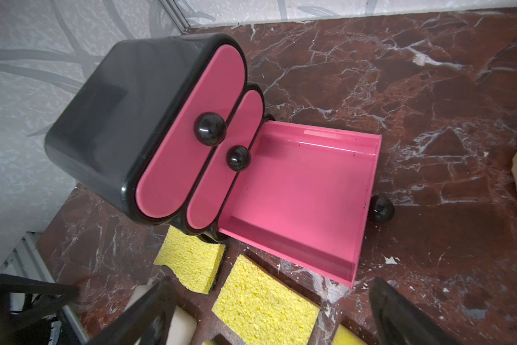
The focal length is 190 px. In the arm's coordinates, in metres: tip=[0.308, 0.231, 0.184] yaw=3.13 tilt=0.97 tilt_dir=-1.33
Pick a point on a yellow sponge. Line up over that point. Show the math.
Yellow sponge: pixel (193, 257)
Going straight down, the gripper lands at: (320, 281)
Error right in the image ≈ -0.181 m
Error up in the image ≈ 0.028 m
Image right, in the arm's axes = (cos(yaw), sin(yaw)) = (cos(3.13), sin(3.13)) = (-1.000, 0.012)
Image up, in the arm's axes = (-sin(yaw), cos(yaw)) = (-0.012, -1.000)
Move = error right × image right + error up × image up = -0.181 × (-1.000, 0.012) + 0.028 × (-0.012, -1.000) = (0.181, -0.030) m
New position = tip + move = (0.308, 0.231) + (0.181, -0.030) = (0.489, 0.201) m
Length of the move = √(0.181² + (-0.030)²) = 0.183 m
Lined up to begin with (within 0.02 m)? 0.183 ≥ 0.02, so no
